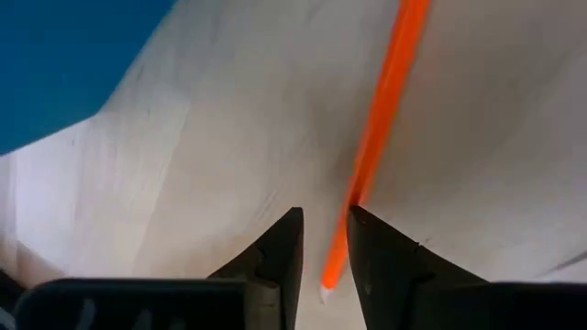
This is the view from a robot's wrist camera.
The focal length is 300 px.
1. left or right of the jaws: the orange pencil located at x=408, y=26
right
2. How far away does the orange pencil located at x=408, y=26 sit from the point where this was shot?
about 8.7 centimetres
